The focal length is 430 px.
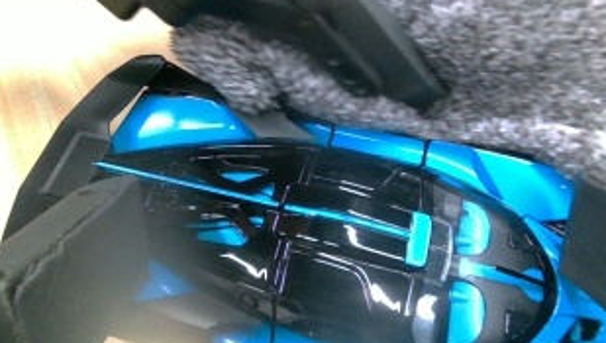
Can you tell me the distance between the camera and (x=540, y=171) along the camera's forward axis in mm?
101

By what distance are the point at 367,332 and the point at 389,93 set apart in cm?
5.5

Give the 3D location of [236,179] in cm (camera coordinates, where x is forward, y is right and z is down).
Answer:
(9.9, -1.5, 0.2)

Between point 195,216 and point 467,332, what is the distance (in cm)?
6.3

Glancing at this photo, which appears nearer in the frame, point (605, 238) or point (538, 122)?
point (605, 238)

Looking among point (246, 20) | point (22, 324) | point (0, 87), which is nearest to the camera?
point (22, 324)

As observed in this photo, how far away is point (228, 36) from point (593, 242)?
3.42 inches

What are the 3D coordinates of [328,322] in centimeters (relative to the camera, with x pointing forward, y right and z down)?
(8.6, 0.5, 3.0)

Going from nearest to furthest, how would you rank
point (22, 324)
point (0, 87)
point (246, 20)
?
point (22, 324)
point (246, 20)
point (0, 87)

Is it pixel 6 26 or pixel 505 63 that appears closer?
pixel 505 63

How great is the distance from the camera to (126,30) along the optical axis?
169 mm

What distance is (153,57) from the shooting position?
116 millimetres

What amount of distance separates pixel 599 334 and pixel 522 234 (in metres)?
0.024

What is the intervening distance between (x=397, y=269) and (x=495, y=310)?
0.078 ft

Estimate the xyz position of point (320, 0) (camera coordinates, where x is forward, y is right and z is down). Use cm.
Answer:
(8.2, 0.3, -3.3)

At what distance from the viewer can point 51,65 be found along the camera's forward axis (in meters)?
0.163

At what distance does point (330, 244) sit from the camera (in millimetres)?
87

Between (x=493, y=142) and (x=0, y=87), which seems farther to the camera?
(x=0, y=87)

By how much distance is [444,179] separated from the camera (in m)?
0.101

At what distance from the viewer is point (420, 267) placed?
0.085 metres

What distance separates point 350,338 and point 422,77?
0.060 metres

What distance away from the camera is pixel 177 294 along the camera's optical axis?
0.303 ft

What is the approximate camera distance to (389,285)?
0.085m
